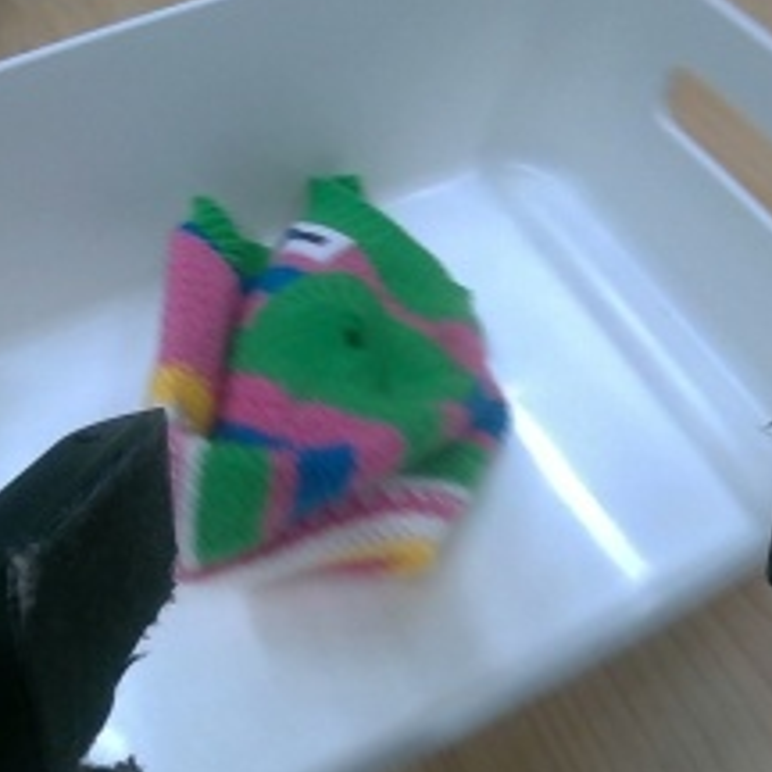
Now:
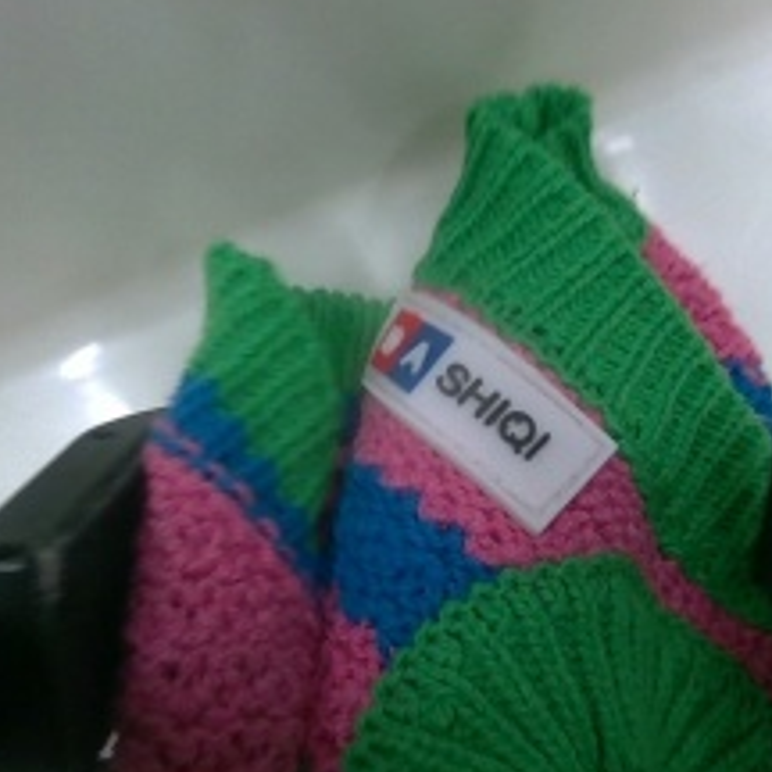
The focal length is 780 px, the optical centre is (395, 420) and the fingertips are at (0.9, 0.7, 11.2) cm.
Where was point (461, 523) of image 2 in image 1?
[300, 266]
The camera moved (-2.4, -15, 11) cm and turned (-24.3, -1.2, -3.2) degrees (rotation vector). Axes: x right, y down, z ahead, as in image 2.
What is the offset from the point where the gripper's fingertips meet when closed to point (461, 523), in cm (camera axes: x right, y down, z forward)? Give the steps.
In image 1: (300, 266)
Lens distortion: small
With the camera's turn undone = (300, 266) rotated by (24.3, 1.2, 3.2) degrees = (320, -141)
Shift in y = -141 - 523 = -664 px
Pixels from centre = -141 - 420 = -561 px
Depth = (focal length * move down - pixels from centre * move ahead) / shift = (780 * (-15) - (-561) * 11) / (-664) = (-11700 - (-6171)) / (-664) = -5529 / (-664) = 8.3 cm
Right of the camera = (x - centre x) * depth / focal length = (461 - 395) * 8.3 / 780 = 0.7 cm
Down from the camera = (y - centre y) * depth / focal length = (523 - 420) * 8.3 / 780 = 1.1 cm
Offset = (right, down, depth) - fingertips = (0.7, 1.1, 8.3) - (0.9, 0.7, 11.2) = (-0.2, 0.4, -2.9) cm
Is that point where the fingertips would close? maybe
